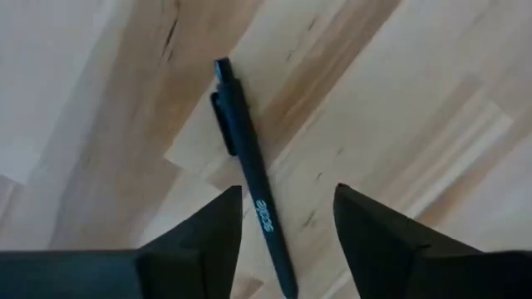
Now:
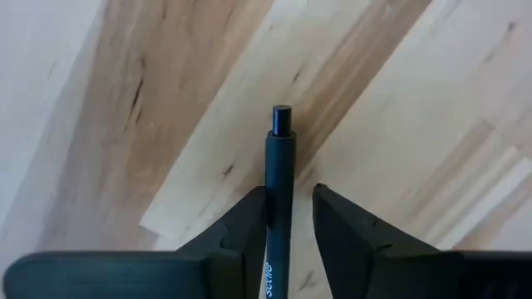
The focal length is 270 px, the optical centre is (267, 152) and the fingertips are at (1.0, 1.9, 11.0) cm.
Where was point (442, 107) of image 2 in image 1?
[433, 65]
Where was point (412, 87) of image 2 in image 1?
[407, 46]
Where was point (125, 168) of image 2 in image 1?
[155, 102]
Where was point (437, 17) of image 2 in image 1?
out of view
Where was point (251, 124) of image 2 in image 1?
[269, 68]
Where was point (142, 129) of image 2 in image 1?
[173, 67]
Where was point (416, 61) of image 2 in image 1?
[411, 22]
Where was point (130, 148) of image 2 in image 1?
[161, 84]
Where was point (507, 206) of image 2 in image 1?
[487, 160]
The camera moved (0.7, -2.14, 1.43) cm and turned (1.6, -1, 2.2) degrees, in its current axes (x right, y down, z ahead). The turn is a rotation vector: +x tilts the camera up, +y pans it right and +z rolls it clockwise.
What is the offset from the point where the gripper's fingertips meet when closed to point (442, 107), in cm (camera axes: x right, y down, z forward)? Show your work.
In image 1: (433, 65)
Lens distortion: small
With the camera's turn undone = (433, 65) rotated by (-1.6, 1, -2.2) degrees = (435, 66)
Parallax in y = 66 - 107 = -41 px
Pixels from centre = 66 - 152 = -86 px
Depth = (focal length * move down - pixels from centre * move ahead) / parallax = (270 * (-2.14) - (-86) * 1.43) / (-41) = (-577.8 - (-122.98)) / (-41) = -454.82 / (-41) = 11.1 cm
Right of the camera = (x - centre x) * depth / focal length = (442 - 267) * 11.1 / 270 = 7.2 cm
Down from the camera = (y - centre y) * depth / focal length = (107 - 152) * 11.1 / 270 = -1.9 cm
Offset = (right, down, depth) - fingertips = (7.2, -1.9, 11.1) - (1.0, 1.9, 11.0) = (6.2, -3.8, 0.1) cm
If I closed now, would that point be between the fingertips? no
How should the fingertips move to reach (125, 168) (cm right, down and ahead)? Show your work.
In image 1: (155, 102)
Lens distortion: small
With the camera's turn undone = (155, 102) rotated by (-1.6, 1, -2.2) degrees = (159, 114)
Parallax in y = 114 - 168 = -54 px
Pixels from centre = 114 - 152 = -38 px
Depth = (focal length * move down - pixels from centre * move ahead) / parallax = (270 * (-2.14) - (-38) * 1.43) / (-54) = (-577.8 - (-54.34)) / (-54) = -523.46 / (-54) = 9.7 cm
Right of the camera = (x - centre x) * depth / focal length = (125 - 267) * 9.7 / 270 = -5.1 cm
Down from the camera = (y - centre y) * depth / focal length = (168 - 152) * 9.7 / 270 = 0.6 cm
Offset = (right, down, depth) - fingertips = (-5.1, 0.6, 9.7) - (1.0, 1.9, 11.0) = (-6.1, -1.3, -1.3) cm
If I closed now, would that point be between the fingertips? no
